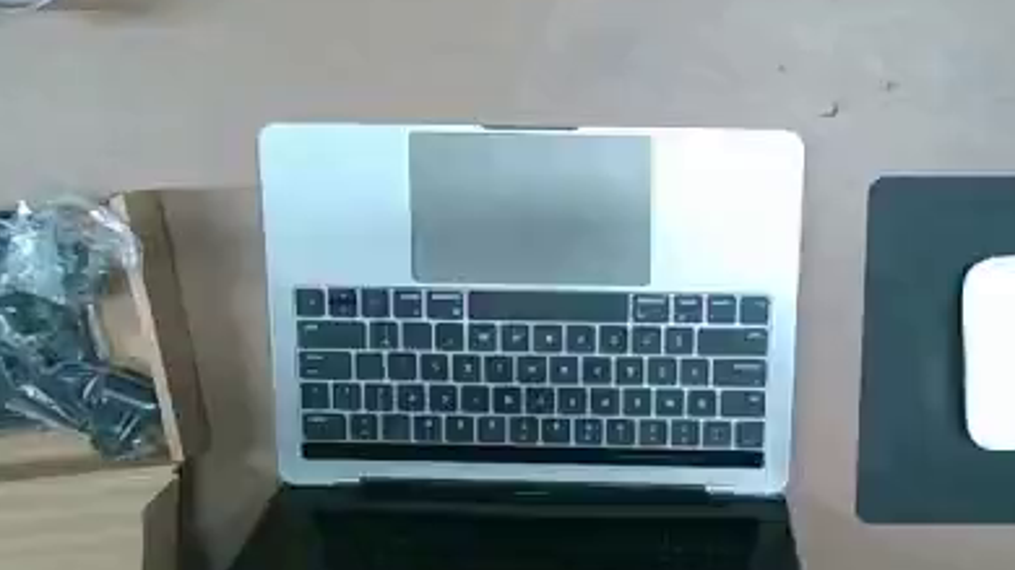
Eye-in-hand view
**Please work out how wide the silver laptop at x=511, y=303 is. (Unit: millimetres)**
207 millimetres

**Estimate the camera's range to the silver laptop at x=511, y=303. (Unit: millimetres)**
581 millimetres

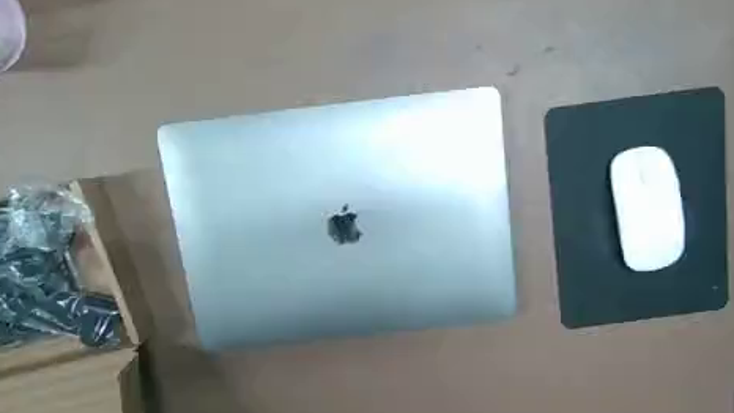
**Estimate the camera's range to the silver laptop at x=339, y=218. (Unit: millimetres)**
559 millimetres

